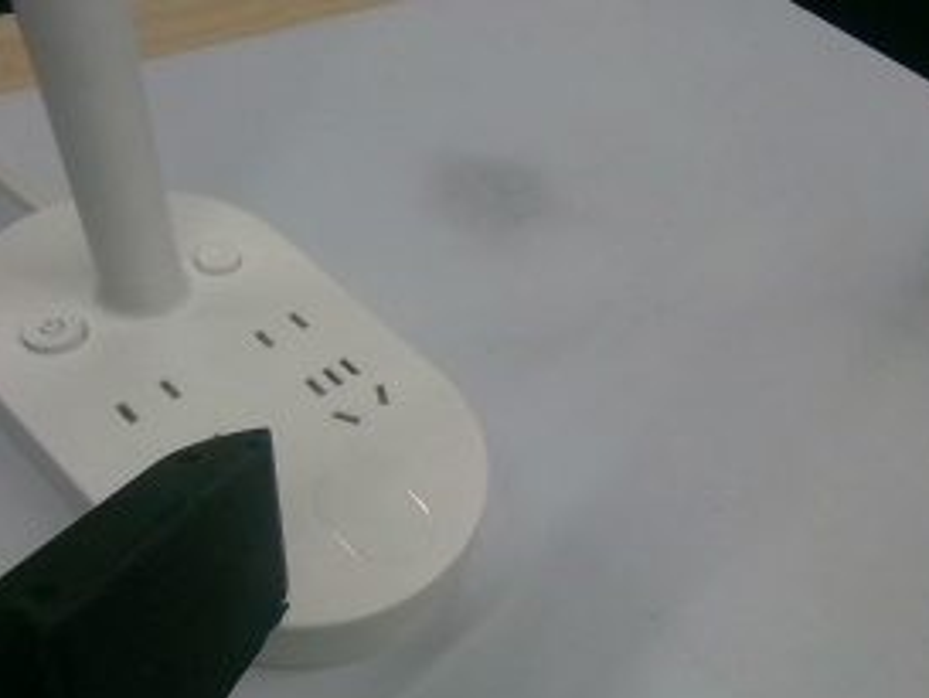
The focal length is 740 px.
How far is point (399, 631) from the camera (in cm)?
20.4
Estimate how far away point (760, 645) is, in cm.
23.9
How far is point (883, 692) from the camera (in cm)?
23.8
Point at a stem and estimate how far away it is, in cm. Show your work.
Location: (107, 154)
Endpoints: (61, 162), (152, 144)
Apparent size = √((152 − 61)² + (162 − 144)²) = 93 px
Actual size ≈ 2.2 cm
Distance = focal length × actual size ÷ apparent size = 740 × 2.2 ÷ 93 = 17.5 cm
